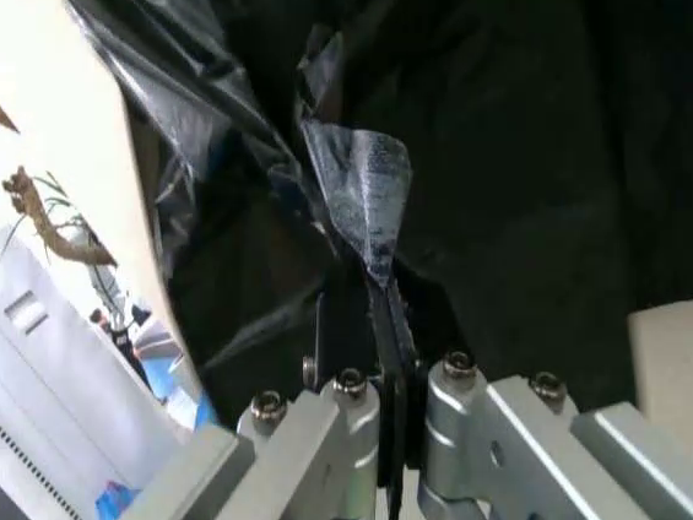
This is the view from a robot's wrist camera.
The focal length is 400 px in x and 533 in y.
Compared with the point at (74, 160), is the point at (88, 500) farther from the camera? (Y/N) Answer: Y.
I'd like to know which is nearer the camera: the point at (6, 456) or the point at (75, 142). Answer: point at (75, 142)
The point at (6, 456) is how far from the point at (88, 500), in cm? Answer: 22.7
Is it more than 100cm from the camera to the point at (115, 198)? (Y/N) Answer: N.
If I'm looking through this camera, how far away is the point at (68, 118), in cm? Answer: 53.2
